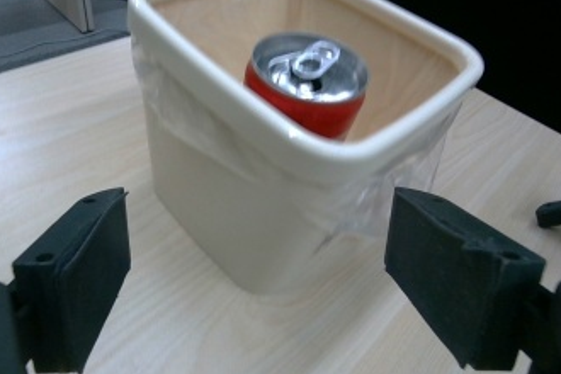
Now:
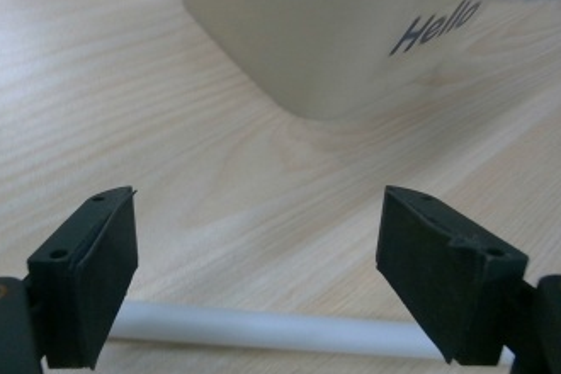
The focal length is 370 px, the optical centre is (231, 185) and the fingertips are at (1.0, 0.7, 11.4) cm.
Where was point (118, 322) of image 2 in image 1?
out of view
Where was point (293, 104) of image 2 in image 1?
[248, 281]
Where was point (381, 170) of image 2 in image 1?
[319, 336]
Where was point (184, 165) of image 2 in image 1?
[169, 360]
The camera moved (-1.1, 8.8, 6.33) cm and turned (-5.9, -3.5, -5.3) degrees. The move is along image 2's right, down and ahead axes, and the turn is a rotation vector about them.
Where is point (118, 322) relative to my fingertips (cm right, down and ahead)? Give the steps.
In image 1: out of view, so can't triangulate
Depth: about 12.7 cm
Right of the camera = (x - centre x) * depth / focal length = (118 - 231) * 12.7 / 370 = -3.9 cm
Down from the camera = (y - centre y) * depth / focal length = (322 - 185) * 12.7 / 370 = 4.7 cm
From the fingertips = (right, down, depth) - fingertips = (-3.9, 4.7, 12.7) - (1.0, 0.7, 11.4) = (-4.9, 4.0, 1.3) cm
If I closed now, would that point be between the fingertips? no
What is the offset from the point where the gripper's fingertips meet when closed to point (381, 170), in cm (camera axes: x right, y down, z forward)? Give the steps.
In image 1: (319, 336)
Lens distortion: small
Corrected for the turn = (319, 336) rotated by (5.9, 3.5, 5.3) degrees = (327, 303)
Shift in y = 303 - 170 = 133 px
Pixels from centre = 303 - 185 = 118 px
Depth = (focal length * move down - pixels from centre * move ahead) / shift = (370 * 8.8 - 118 * 6.33) / 133 = (3256 - 746.94) / 133 = 2509.06 / 133 = 18.9 cm
Right of the camera = (x - centre x) * depth / focal length = (381 - 231) * 18.9 / 370 = 7.7 cm
Down from the camera = (y - centre y) * depth / focal length = (170 - 185) * 18.9 / 370 = -0.8 cm
From the fingertips = (right, down, depth) - fingertips = (7.7, -0.8, 18.9) - (1.0, 0.7, 11.4) = (6.7, -1.5, 7.5) cm
If I closed now, would that point be between the fingertips? no
